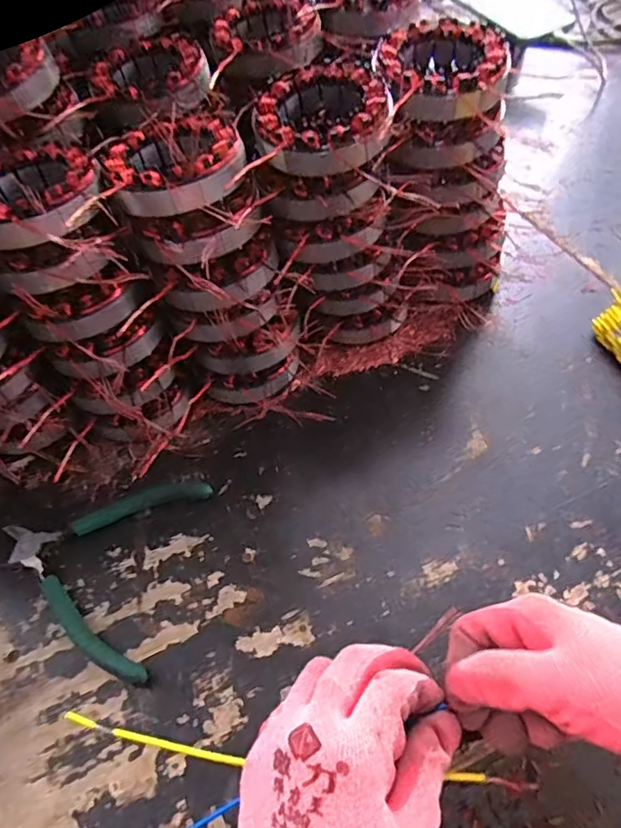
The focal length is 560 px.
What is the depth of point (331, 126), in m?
0.342
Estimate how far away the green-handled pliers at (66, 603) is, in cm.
37.6
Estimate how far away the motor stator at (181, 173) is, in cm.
35.0
